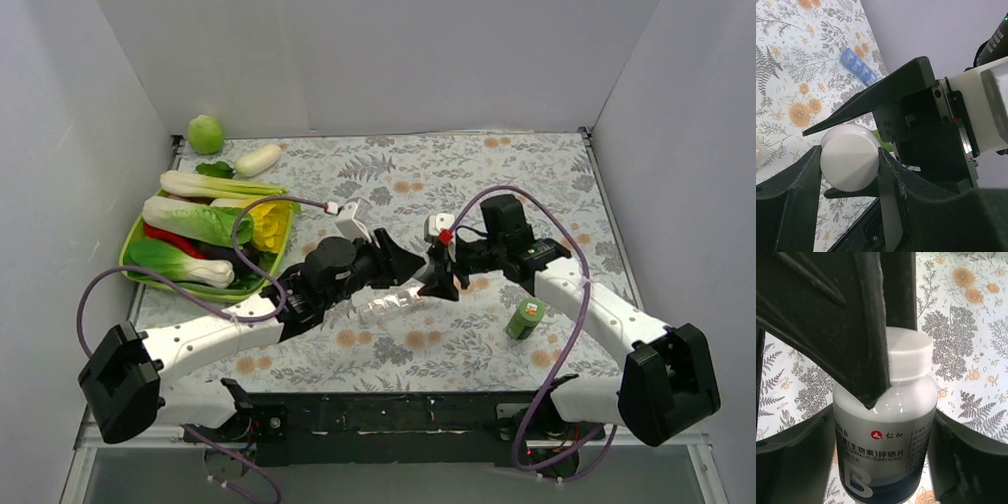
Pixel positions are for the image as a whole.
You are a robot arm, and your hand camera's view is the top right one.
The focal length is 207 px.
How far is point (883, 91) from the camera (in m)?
0.15
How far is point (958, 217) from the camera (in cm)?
4.3
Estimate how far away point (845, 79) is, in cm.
48.9
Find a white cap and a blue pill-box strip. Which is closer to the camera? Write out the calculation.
White cap: pixel (848, 164), depth ~ 13.1 cm
Blue pill-box strip: pixel (858, 65), depth ~ 50.4 cm
Depths: 13.1 < 50.4
Closer: white cap
